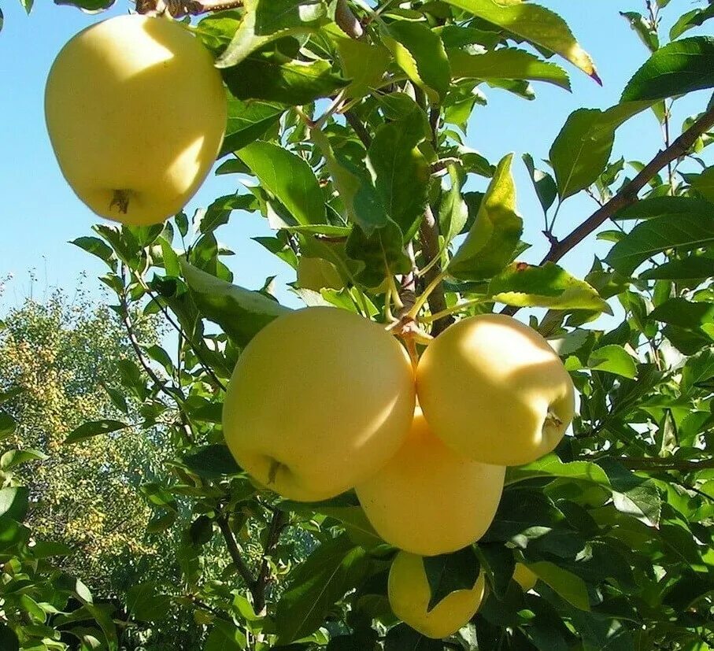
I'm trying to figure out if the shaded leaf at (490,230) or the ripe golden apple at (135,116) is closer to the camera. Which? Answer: The ripe golden apple
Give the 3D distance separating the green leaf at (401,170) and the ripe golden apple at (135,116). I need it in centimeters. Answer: 14 cm
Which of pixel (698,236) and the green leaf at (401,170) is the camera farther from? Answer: Pixel (698,236)
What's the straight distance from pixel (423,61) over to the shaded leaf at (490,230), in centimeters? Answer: 8 cm
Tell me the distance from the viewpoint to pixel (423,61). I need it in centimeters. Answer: 50 cm
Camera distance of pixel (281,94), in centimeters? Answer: 47 cm
